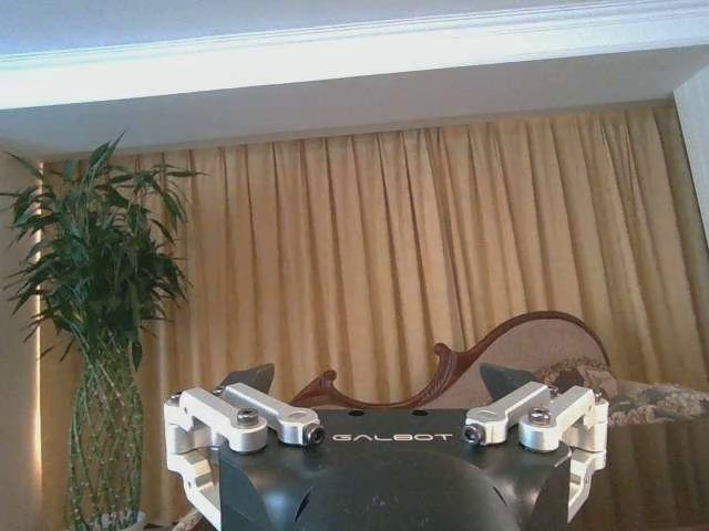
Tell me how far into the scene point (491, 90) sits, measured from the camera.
It's about 7.6 feet away.

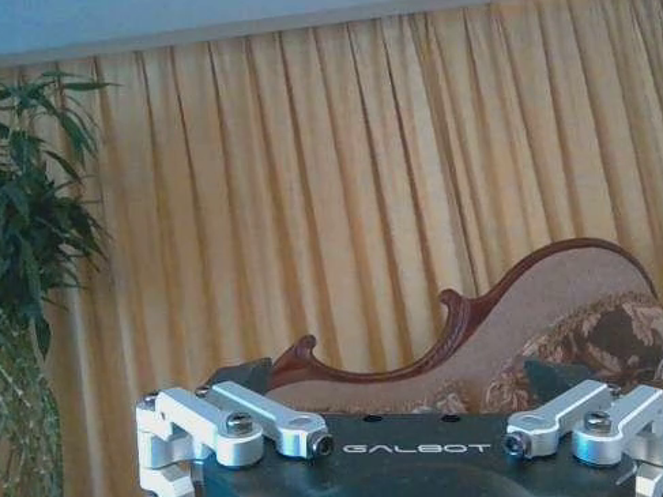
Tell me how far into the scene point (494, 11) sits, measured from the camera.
It's about 8.7 feet away.

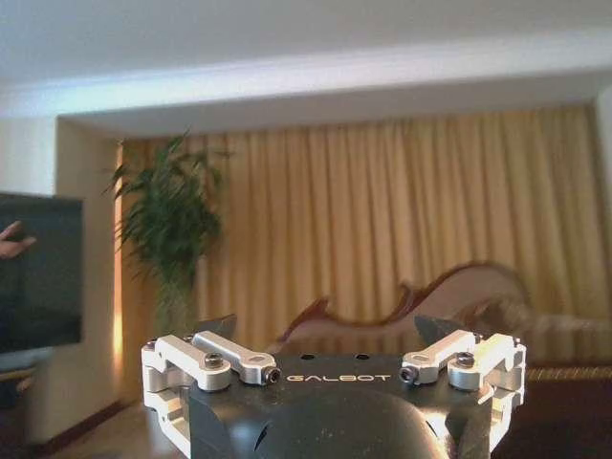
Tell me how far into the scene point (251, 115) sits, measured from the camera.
It's about 9.4 feet away.

